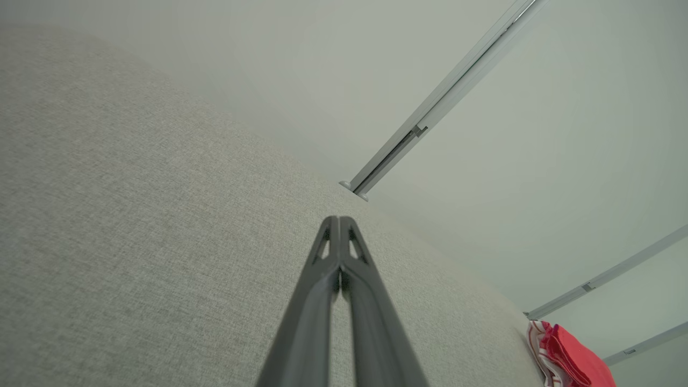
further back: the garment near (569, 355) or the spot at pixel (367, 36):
The spot at pixel (367, 36)
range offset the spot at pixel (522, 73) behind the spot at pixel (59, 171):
18.2 inches
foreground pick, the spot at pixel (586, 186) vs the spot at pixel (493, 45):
The spot at pixel (493, 45)
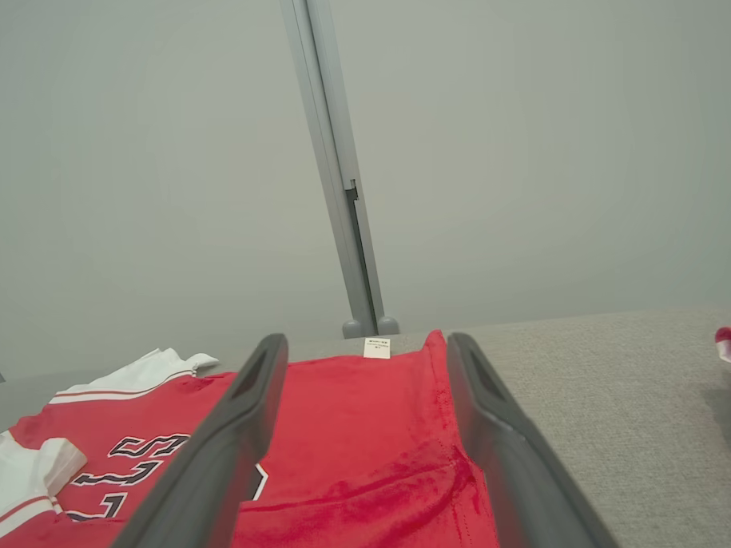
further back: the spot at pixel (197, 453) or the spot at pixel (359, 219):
The spot at pixel (359, 219)
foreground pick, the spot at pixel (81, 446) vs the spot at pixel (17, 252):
The spot at pixel (81, 446)
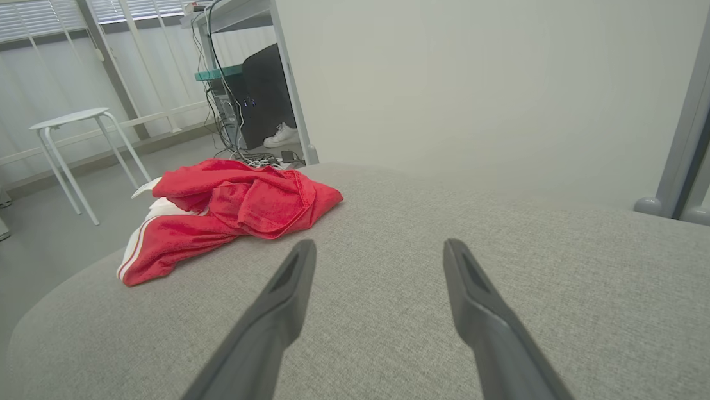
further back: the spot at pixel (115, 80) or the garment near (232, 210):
The spot at pixel (115, 80)
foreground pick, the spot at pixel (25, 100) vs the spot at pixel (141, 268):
The spot at pixel (141, 268)
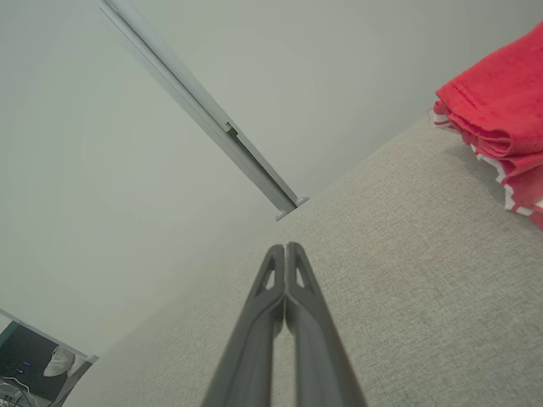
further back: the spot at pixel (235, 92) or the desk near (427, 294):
The spot at pixel (235, 92)
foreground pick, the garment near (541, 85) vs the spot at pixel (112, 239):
The garment near (541, 85)
